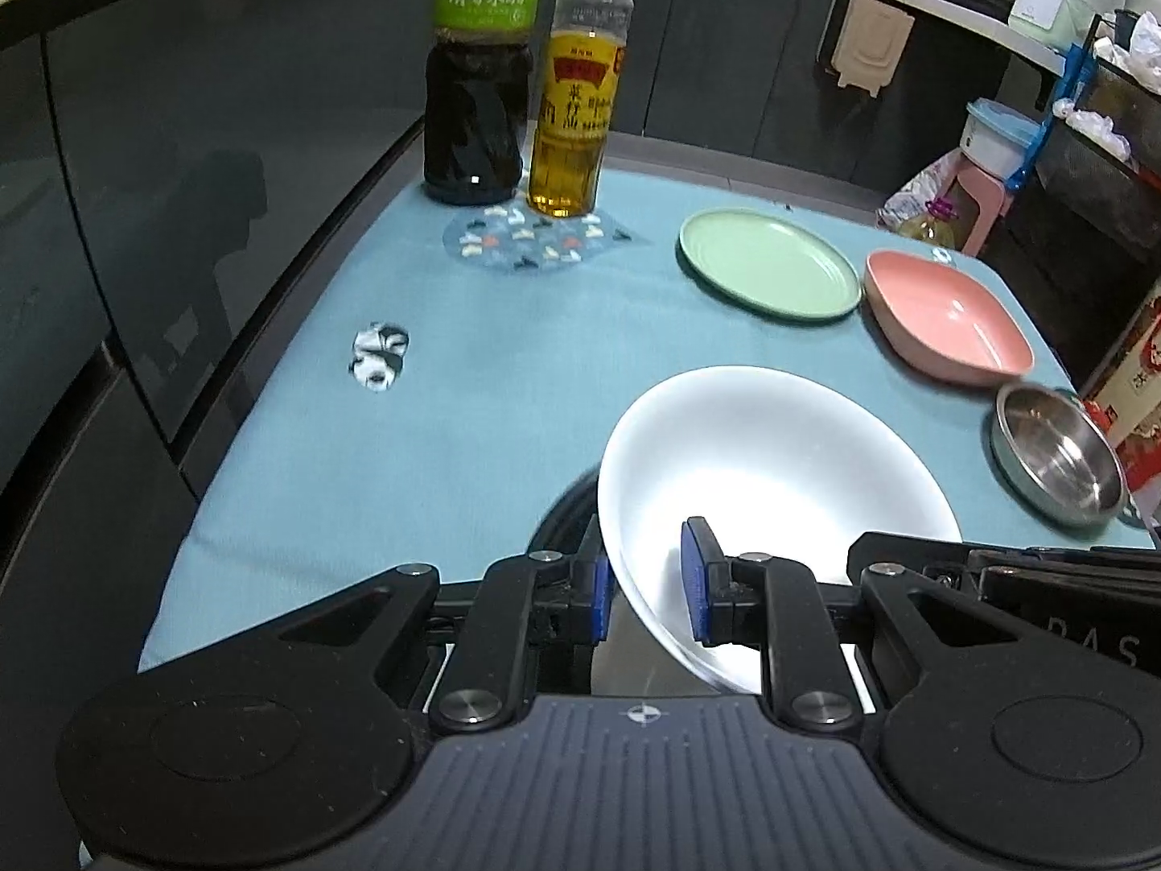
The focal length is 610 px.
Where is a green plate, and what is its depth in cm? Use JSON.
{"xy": [767, 262], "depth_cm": 45.9}
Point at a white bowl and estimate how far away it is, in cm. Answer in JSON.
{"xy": [771, 487], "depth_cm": 18.3}
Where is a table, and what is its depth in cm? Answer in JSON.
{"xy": [483, 366], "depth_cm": 32.3}
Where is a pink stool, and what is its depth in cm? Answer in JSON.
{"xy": [981, 189], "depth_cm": 118.7}
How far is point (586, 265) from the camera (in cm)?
41.3
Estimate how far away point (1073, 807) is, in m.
0.036
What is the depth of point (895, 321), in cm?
38.8
